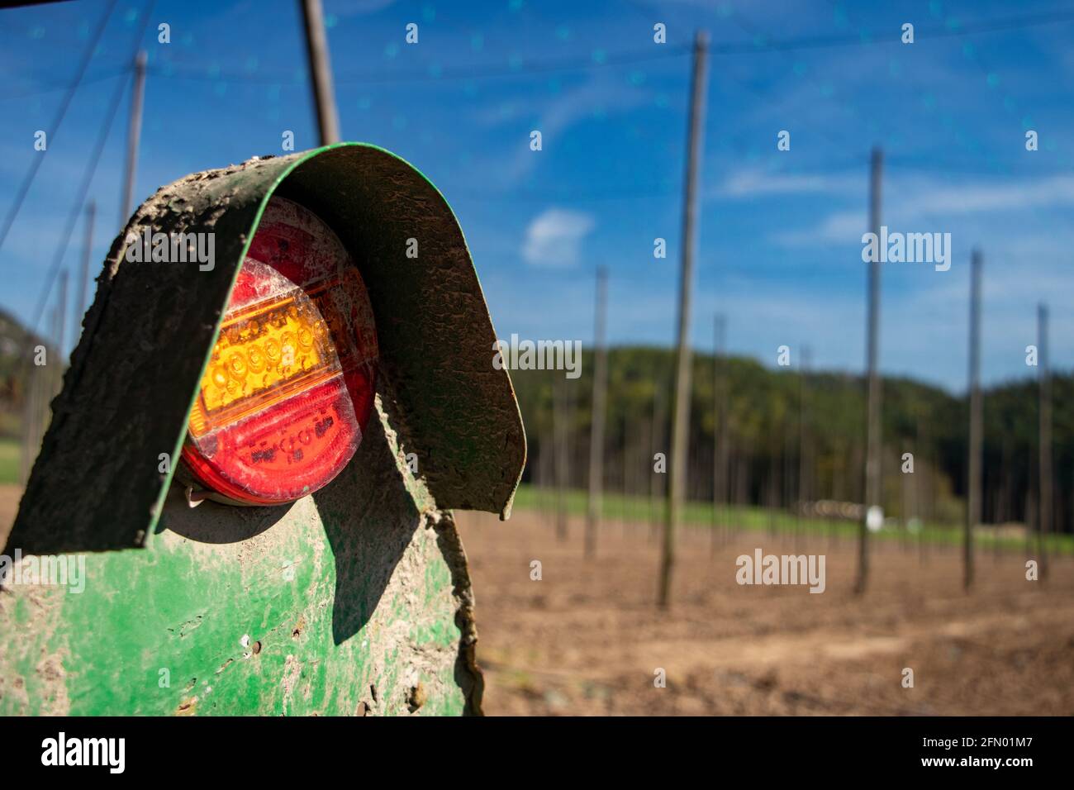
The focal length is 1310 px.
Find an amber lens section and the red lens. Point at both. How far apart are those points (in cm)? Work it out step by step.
Amber lens section: pixel (264, 360), depth ≈ 60.0 cm
Red lens: pixel (286, 368), depth ≈ 61.2 cm
Gap across the image ≈ 0.8 cm
Depth gap = 61.2 − 60.0 = 1.2 cm
Total distance = √(gap across the image² + depth gap²) = √(0.8² + 1.2²) = 1.4 cm
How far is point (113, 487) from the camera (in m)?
0.512
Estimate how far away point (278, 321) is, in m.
0.611
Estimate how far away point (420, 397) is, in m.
0.711
